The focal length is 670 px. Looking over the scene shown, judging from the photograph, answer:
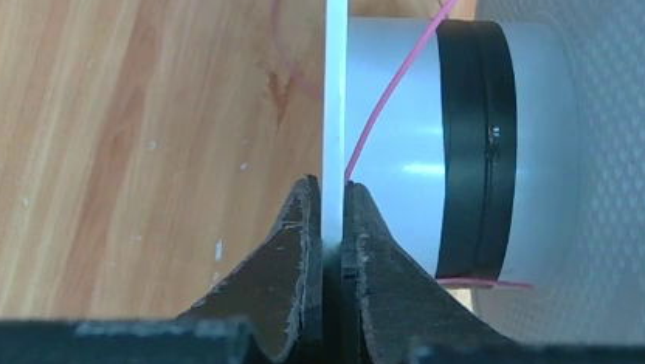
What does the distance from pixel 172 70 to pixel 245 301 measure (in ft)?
0.747

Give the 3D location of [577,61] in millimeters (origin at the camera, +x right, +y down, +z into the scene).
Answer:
(62, -29, 160)

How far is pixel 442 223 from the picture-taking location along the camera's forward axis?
6.56 inches

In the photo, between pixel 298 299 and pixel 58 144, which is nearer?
pixel 298 299

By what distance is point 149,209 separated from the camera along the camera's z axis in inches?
11.51

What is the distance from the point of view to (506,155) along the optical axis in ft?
0.529

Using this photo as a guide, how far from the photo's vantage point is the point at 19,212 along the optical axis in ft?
0.934

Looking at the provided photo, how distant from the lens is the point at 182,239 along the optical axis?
0.294 metres

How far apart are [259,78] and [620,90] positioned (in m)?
0.186

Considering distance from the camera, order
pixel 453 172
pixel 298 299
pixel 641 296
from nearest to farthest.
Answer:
pixel 298 299, pixel 641 296, pixel 453 172

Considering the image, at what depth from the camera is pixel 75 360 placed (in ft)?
0.110

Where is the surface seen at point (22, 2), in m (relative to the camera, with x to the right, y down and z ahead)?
(-0.130, -0.078, 0.286)

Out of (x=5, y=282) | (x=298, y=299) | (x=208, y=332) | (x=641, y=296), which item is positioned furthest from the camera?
(x=5, y=282)

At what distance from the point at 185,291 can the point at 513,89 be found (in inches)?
7.17

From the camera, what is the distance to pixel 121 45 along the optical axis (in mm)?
291

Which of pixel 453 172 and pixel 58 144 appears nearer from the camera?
pixel 453 172

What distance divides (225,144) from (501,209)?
6.31 inches

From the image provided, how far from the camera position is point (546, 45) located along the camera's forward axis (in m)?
0.168

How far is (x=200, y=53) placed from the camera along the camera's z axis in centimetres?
29.6

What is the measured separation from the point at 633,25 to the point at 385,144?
0.061m

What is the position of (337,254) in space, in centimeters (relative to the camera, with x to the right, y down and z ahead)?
(0.2, 1.1, 10.2)

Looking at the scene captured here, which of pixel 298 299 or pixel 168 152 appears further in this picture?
pixel 168 152

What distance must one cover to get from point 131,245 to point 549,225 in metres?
0.188
